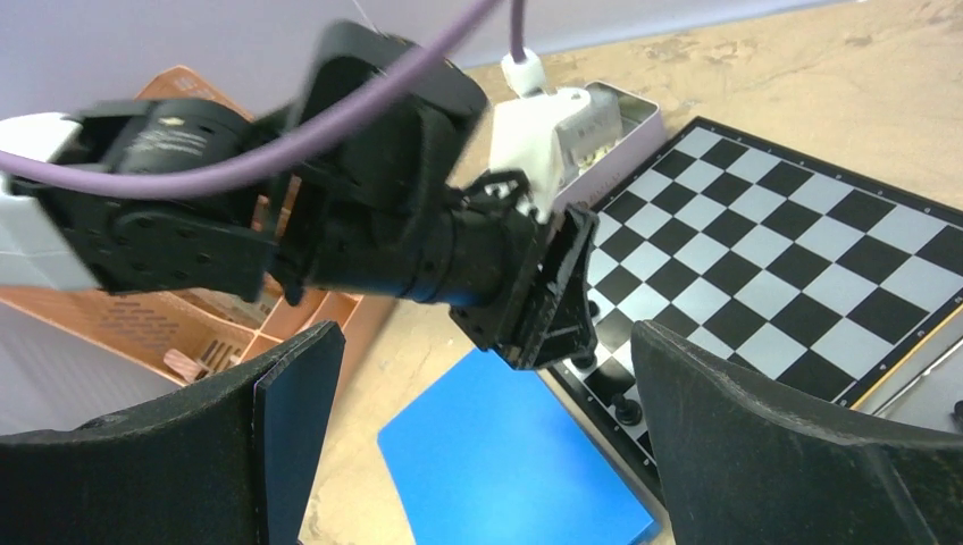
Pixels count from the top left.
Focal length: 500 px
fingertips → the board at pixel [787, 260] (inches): 12.3
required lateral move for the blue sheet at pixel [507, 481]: right
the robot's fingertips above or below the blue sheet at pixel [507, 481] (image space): above
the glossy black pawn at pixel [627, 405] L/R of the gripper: right
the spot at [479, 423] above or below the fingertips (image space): below
